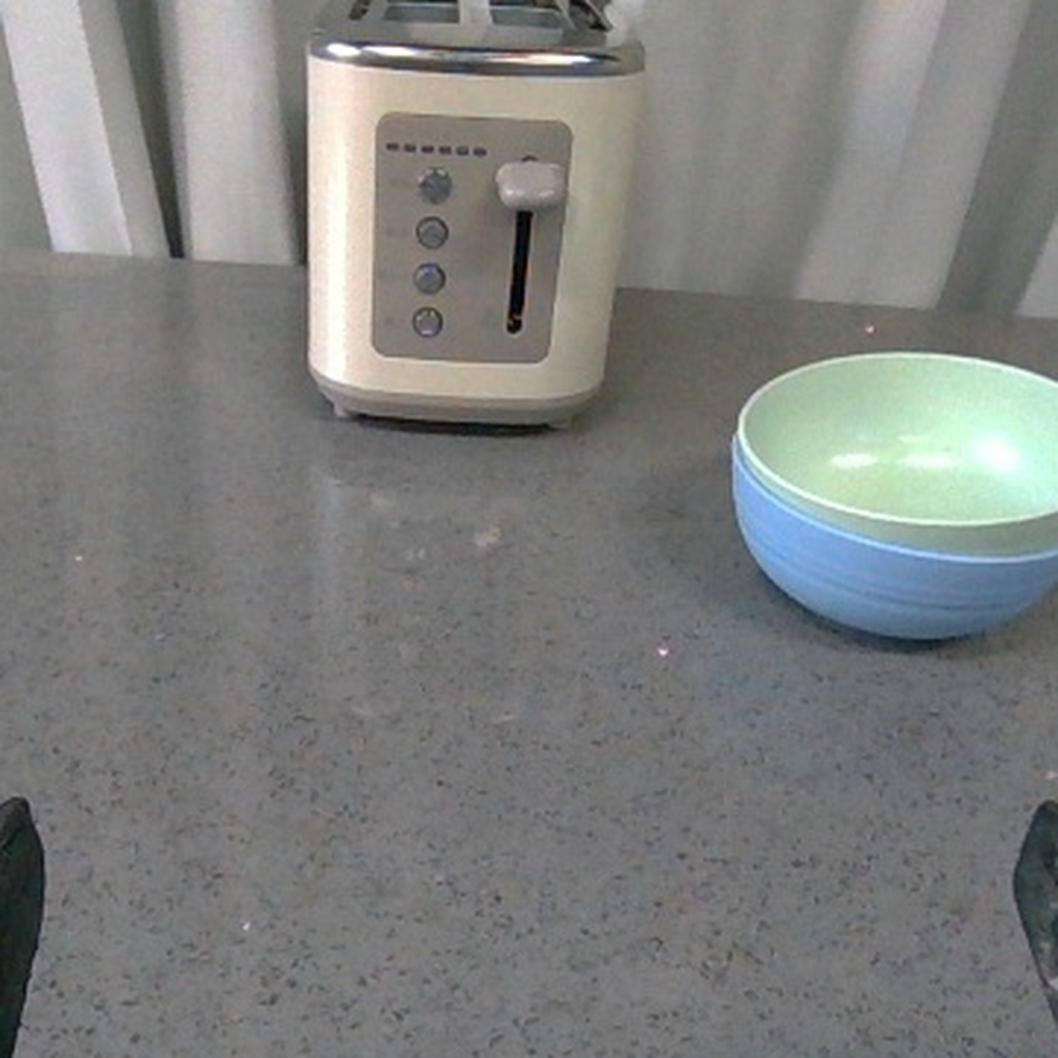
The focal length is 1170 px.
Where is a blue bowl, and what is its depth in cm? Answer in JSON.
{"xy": [863, 581], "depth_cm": 41.6}
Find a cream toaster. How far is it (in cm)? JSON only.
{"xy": [473, 112], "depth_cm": 49.5}
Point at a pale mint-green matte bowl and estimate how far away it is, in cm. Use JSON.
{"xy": [953, 455], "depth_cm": 49.9}
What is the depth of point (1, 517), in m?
0.508
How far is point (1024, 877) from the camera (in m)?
0.100
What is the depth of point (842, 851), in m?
0.353
